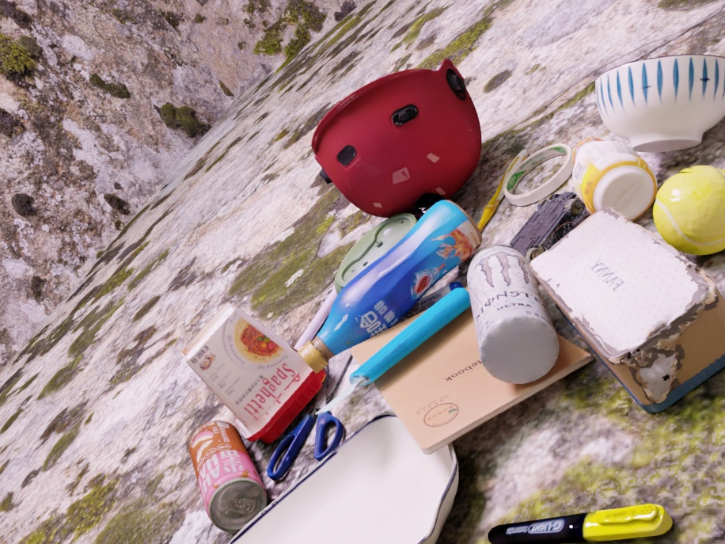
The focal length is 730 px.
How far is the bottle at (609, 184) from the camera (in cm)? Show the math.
Opposite edges: (571, 179), (656, 179)
True size across the view ≈ 7.7 cm
Size in pixels = 656 - 571 = 85 px
Distance from the camera = focal length * true size / size in pixels = 730 * 7.7 / 85 = 66.1 cm
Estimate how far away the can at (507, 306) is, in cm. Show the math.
Opposite edges: (498, 245), (526, 383)
True size across the view ≈ 11.4 cm
Size in pixels = sqrt((526 - 498)^2 + (383 - 245)^2) = 141 px
Distance from the camera = focal length * true size / size in pixels = 730 * 11.4 / 141 = 59.0 cm
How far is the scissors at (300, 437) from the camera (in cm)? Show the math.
Opposite edges: (271, 480), (335, 417)
True size across the view ≈ 9.2 cm
Size in pixels = sqrt((335 - 271)^2 + (480 - 417)^2) = 90 px
Distance from the camera = focal length * true size / size in pixels = 730 * 9.2 / 90 = 74.6 cm
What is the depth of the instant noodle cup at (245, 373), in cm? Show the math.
Opposite edges: (201, 330), (297, 415)
True size across the view ≈ 13.8 cm
Size in pixels = sqrt((297 - 201)^2 + (415 - 330)^2) = 128 px
Distance from the camera = focal length * true size / size in pixels = 730 * 13.8 / 128 = 78.7 cm
